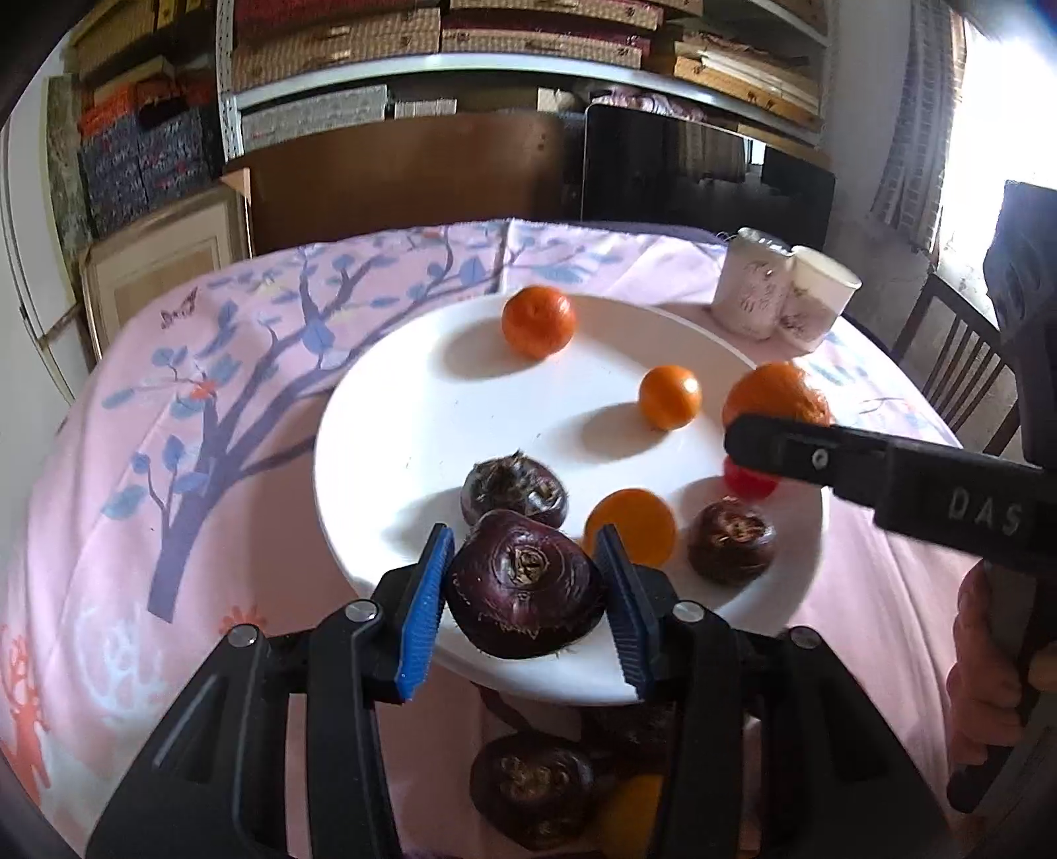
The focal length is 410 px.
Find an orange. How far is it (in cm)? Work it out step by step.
Pixel: (669, 392)
Opposite edges: (669, 365), (669, 429)
Size in pixels = 429 - 365 = 64 px
Physical size ≈ 3.5 cm
Depth = focal length * physical size / size in pixels = 410 * 3.5 / 64 = 22.4 cm
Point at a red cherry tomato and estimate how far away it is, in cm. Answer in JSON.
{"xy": [746, 484], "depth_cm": 18.0}
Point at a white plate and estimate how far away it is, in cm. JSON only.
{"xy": [442, 398], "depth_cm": 23.2}
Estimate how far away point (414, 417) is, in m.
0.218
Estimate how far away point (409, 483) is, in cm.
19.0
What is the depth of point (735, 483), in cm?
18.5
